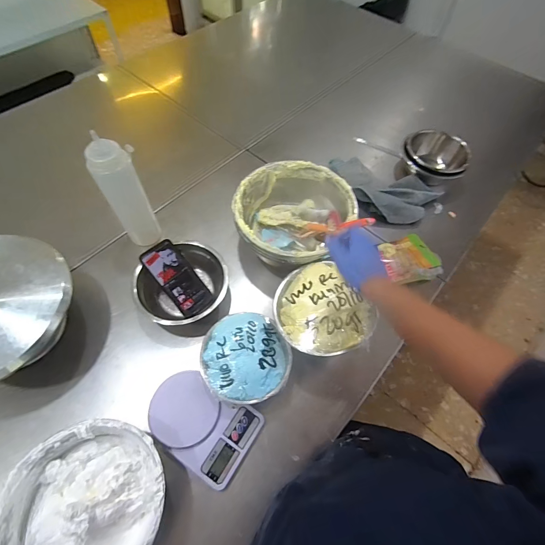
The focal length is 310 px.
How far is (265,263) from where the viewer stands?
2.461ft

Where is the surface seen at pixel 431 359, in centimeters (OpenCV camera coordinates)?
(20.0, 11.0, 38.8)

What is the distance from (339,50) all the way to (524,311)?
177.2 centimetres

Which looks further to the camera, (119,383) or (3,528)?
(119,383)

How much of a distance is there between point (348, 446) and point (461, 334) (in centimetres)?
23.7

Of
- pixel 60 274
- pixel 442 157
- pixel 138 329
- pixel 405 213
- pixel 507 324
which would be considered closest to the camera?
pixel 60 274

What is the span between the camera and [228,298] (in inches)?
28.39

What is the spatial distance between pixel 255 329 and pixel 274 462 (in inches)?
9.27

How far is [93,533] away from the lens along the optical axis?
0.433 meters

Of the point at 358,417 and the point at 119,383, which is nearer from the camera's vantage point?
the point at 119,383

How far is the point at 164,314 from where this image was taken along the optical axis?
678 millimetres

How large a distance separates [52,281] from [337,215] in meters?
0.619

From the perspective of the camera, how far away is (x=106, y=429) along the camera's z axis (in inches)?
19.62

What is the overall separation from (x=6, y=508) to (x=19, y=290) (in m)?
0.335

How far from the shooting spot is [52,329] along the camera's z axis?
1.788 feet

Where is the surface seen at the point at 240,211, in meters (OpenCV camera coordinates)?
(-0.070, -0.134, 0.674)

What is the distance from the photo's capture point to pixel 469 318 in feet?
5.013

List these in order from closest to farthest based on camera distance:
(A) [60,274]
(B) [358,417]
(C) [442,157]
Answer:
(A) [60,274], (C) [442,157], (B) [358,417]

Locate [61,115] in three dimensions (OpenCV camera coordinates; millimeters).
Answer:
(-779, -579, 1134)

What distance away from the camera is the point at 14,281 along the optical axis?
55.9 centimetres

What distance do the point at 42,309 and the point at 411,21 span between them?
2.750 metres

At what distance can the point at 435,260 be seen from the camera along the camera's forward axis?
708mm

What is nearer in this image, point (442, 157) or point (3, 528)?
point (3, 528)
